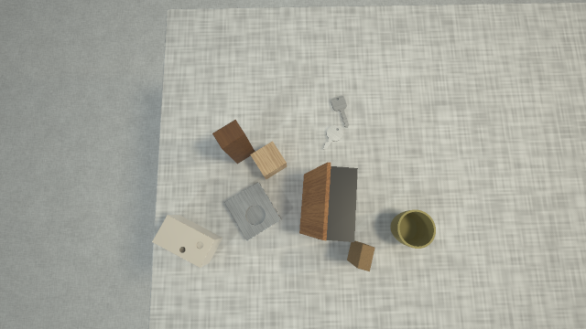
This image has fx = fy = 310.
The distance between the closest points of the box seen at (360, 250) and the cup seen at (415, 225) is 0.041 meters.
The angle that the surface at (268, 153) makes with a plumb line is 90 degrees.
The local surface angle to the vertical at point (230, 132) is 90 degrees.
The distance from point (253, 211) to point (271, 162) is 0.081 meters.
